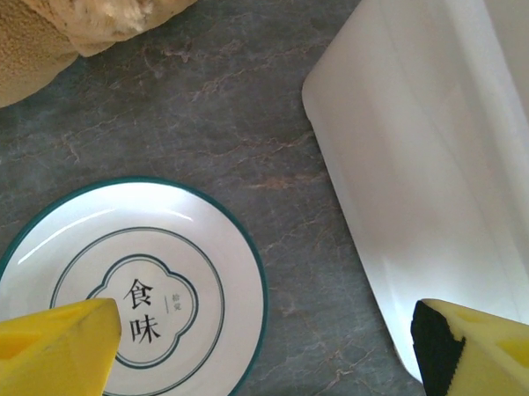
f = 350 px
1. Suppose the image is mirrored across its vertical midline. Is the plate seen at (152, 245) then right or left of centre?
right
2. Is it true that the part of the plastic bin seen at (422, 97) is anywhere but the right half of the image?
no
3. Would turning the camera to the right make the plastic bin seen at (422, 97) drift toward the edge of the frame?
no
